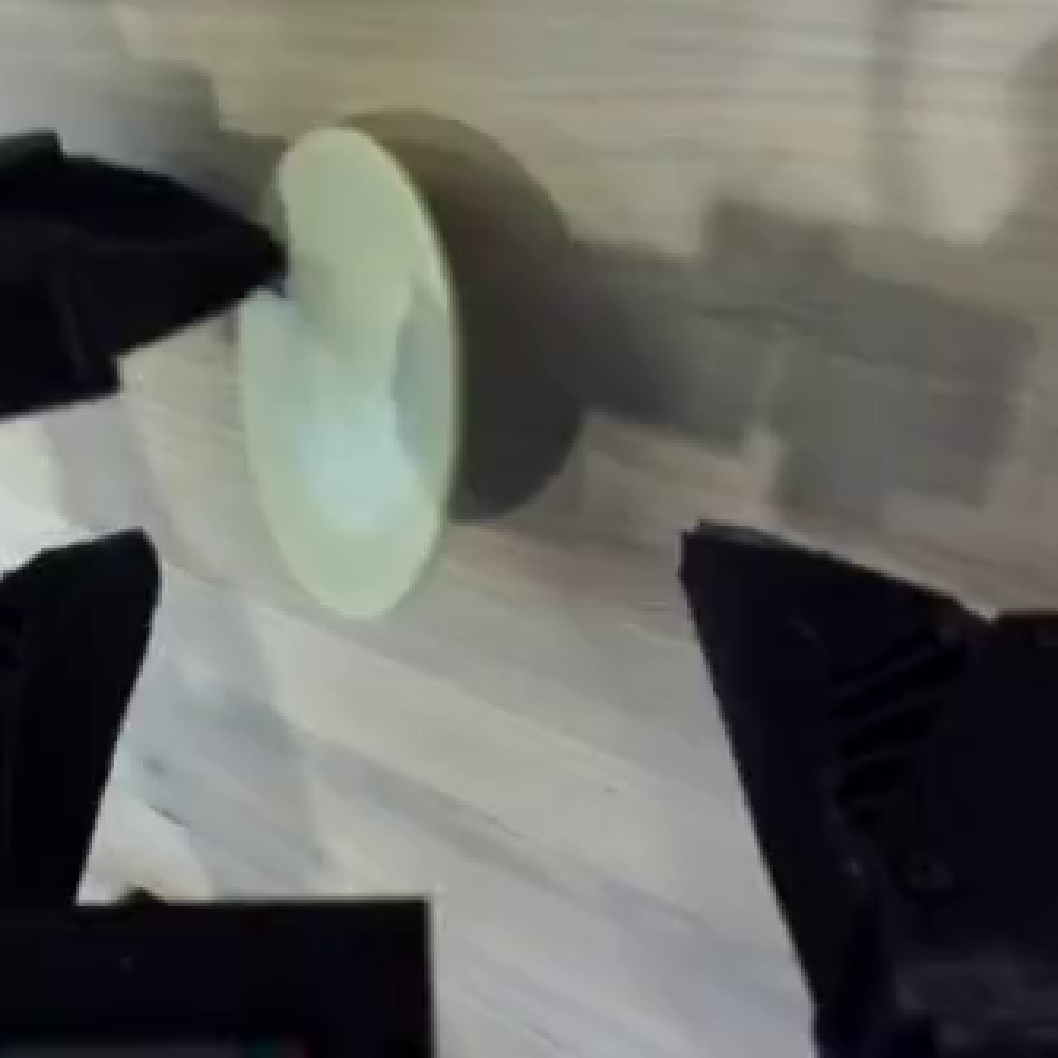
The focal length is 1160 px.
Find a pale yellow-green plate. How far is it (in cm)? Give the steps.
Pixel: (350, 343)
Edges: (335, 127), (364, 614)
Apparent span = sqrt((364 - 335)^2 + (614 - 127)^2) = 488 px
Physical span ≈ 11.4 cm
Distance = focal length * physical span / apparent span = 1160 * 11.4 / 488 = 27.1 cm
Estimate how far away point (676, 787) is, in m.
0.308
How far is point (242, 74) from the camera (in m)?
0.293
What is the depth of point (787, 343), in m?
0.237
